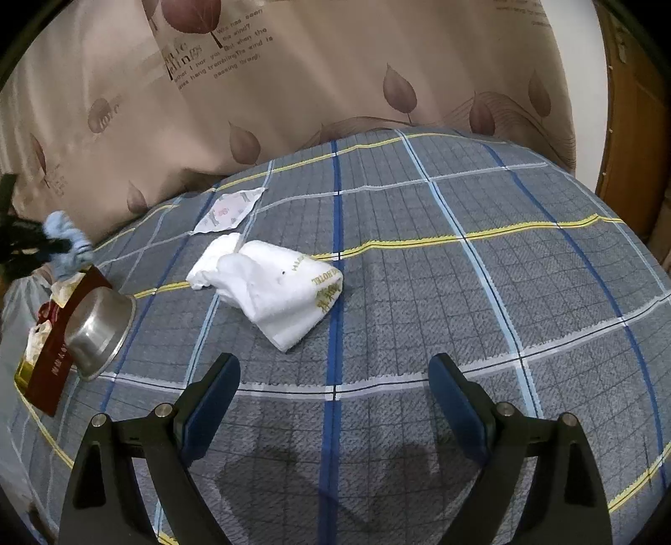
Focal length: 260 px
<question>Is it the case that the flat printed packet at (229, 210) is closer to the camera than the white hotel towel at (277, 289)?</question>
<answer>no</answer>
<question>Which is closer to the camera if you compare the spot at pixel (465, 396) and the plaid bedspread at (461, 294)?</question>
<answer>the spot at pixel (465, 396)</answer>
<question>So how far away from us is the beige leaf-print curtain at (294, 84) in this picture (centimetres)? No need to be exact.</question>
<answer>roughly 29 centimetres</answer>
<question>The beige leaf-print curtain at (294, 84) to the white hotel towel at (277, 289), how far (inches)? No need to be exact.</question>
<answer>roughly 13 inches</answer>
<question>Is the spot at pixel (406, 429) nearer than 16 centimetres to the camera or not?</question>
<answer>yes</answer>
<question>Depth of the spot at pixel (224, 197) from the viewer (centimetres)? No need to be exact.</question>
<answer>roughly 33 centimetres</answer>
